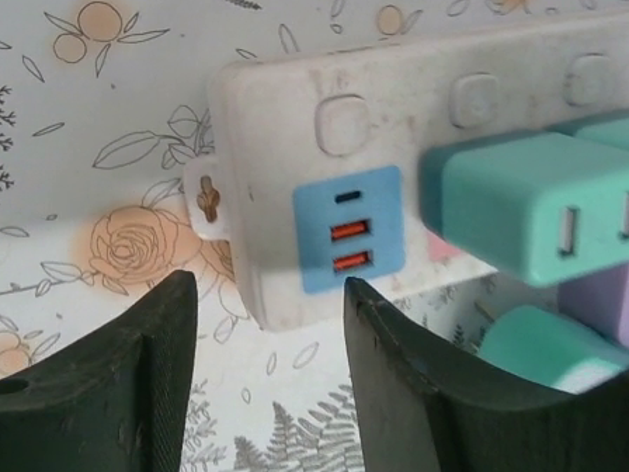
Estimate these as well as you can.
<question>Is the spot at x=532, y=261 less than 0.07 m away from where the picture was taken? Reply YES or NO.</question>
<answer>NO</answer>
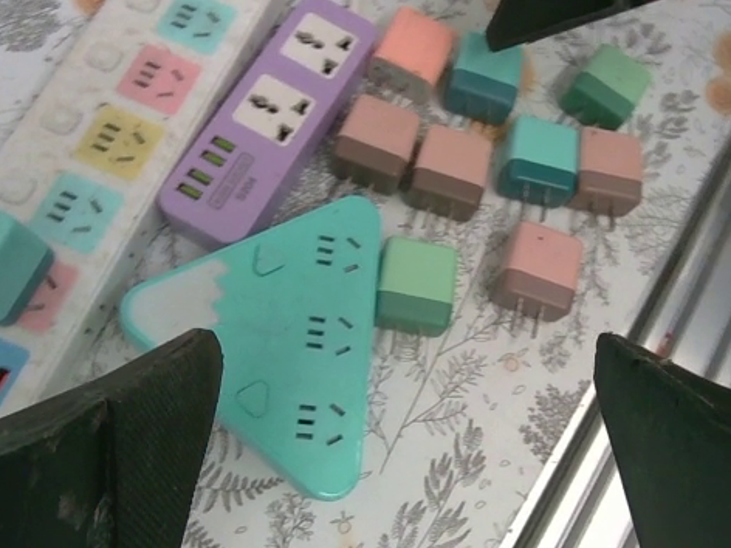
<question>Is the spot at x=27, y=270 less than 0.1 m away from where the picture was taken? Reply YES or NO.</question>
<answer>NO</answer>
